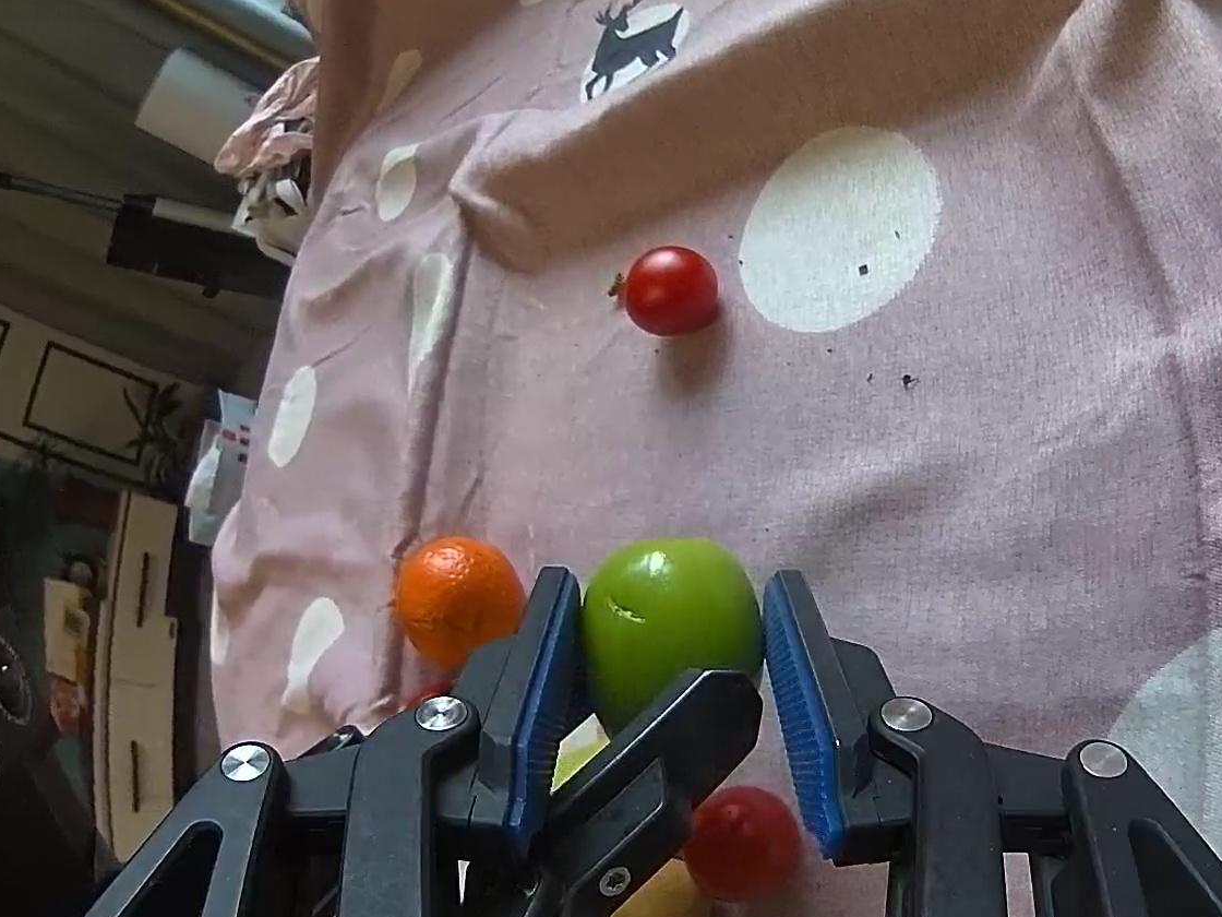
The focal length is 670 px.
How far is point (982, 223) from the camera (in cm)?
15.9
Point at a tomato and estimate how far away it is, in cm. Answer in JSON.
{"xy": [744, 847], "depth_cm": 12.2}
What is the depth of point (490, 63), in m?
0.392
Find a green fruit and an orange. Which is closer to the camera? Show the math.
Green fruit: pixel (666, 605), depth ~ 10.6 cm
Orange: pixel (459, 591), depth ~ 19.6 cm
Comparison: 10.6 < 19.6
Closer to the camera: green fruit
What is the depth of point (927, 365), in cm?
15.8
